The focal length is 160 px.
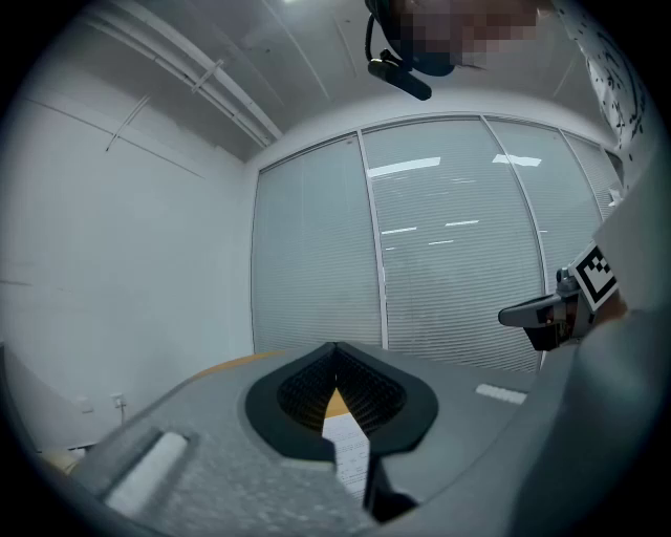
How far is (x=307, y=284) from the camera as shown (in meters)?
1.118

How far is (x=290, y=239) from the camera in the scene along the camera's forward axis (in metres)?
1.229

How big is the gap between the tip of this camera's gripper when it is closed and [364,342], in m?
0.930

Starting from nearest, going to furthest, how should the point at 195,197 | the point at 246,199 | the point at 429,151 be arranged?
the point at 429,151 → the point at 195,197 → the point at 246,199

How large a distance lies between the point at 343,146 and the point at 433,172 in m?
0.786

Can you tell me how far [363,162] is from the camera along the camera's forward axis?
3.600 feet

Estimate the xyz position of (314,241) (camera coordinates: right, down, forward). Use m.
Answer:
(-0.156, -0.174, 1.149)

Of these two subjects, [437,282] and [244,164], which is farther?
[244,164]

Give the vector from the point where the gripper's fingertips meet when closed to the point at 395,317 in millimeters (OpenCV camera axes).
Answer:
(350, 254, 765)

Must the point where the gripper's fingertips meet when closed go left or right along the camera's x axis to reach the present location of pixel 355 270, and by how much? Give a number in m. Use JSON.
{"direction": "right", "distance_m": 0.125}

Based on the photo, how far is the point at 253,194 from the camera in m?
1.473

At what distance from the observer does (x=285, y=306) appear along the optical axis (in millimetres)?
1160

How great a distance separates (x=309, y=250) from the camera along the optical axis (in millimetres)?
1152

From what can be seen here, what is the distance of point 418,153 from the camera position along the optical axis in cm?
94.6

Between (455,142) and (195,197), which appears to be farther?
(195,197)

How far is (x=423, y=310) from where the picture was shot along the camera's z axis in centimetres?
82.5

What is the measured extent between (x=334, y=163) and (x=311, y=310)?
3.932ft

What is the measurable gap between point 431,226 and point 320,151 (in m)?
1.162

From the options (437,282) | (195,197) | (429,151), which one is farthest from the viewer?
(195,197)

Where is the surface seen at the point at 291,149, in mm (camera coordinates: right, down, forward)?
(-446, -1200, 1391)

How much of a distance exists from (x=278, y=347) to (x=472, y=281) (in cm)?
142.1

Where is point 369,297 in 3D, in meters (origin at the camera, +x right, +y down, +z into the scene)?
(0.212, 0.198, 0.953)

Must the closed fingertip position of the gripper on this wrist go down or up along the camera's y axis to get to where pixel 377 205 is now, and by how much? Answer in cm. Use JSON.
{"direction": "up", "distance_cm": 46.1}

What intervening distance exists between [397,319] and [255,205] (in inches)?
63.89

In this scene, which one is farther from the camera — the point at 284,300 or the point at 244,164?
the point at 244,164

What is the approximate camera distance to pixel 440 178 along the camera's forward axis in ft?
2.860

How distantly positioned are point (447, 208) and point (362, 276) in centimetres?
70.1
